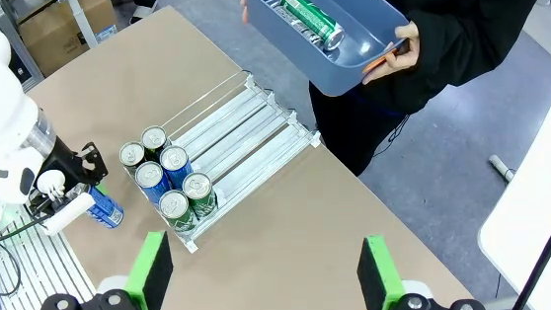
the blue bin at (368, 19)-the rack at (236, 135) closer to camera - The blue bin
